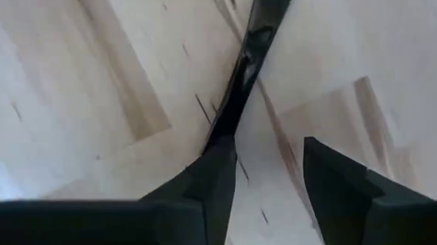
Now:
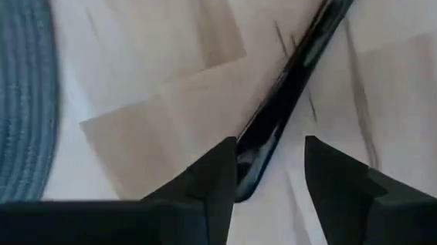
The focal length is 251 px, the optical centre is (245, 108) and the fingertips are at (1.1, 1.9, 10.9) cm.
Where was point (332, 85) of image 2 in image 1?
[258, 145]
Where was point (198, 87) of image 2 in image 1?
[129, 161]
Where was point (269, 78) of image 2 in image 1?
[197, 141]
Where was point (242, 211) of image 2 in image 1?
out of view
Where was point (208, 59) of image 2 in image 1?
[135, 134]
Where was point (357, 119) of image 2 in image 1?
[288, 172]
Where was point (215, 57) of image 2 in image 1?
[141, 131]
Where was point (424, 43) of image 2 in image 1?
[335, 99]
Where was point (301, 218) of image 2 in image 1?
out of view
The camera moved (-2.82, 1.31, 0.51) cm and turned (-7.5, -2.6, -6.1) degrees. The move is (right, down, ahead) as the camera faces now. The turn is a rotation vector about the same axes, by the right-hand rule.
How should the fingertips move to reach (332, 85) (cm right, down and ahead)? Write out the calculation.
In image 1: (258, 145)
Lens distortion: small
With the camera's turn undone = (258, 145) rotated by (7.5, 2.6, 6.1) degrees = (267, 114)
Shift in x = 267 − 332 = -65 px
Pixels from centre = 267 − 245 = 22 px
Depth = (focal length × move right − pixels from centre × move ahead) / shift = (251 × (-2.82) − 22 × 0.51) / (-65) = (-707.82 − 11.22) / (-65) = -719.04 / (-65) = 11.1 cm
Right of the camera = (x − centre x) × depth / focal length = (332 − 245) × 11.1 / 251 = 3.8 cm
Down from the camera = (y − centre y) × depth / focal length = (85 − 108) × 11.1 / 251 = -1.0 cm
From the fingertips = (right, down, depth) − fingertips = (3.8, -1.0, 11.1) − (1.1, 1.9, 10.9) = (2.7, -2.9, 0.2) cm
Between the fingers? no
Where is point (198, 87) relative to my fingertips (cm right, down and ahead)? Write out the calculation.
In image 1: (129, 161)
Lens distortion: small
With the camera's turn undone = (129, 161) rotated by (7.5, 2.6, 6.1) degrees = (141, 115)
Shift in x = 141 − 198 = -57 px
Pixels from centre = 141 − 245 = -104 px
Depth = (focal length × move right − pixels from centre × move ahead) / shift = (251 × (-2.82) − (-104) × 0.51) / (-57) = (-707.82 − (-53.04)) / (-57) = -654.78 / (-57) = 11.5 cm
Right of the camera = (x − centre x) × depth / focal length = (198 − 245) × 11.5 / 251 = -2.2 cm
Down from the camera = (y − centre y) × depth / focal length = (87 − 108) × 11.5 / 251 = -1.0 cm
From the fingertips = (right, down, depth) − fingertips = (-2.2, -1.0, 11.5) − (1.1, 1.9, 10.9) = (-3.3, -2.9, 0.6) cm
Between the fingers? no
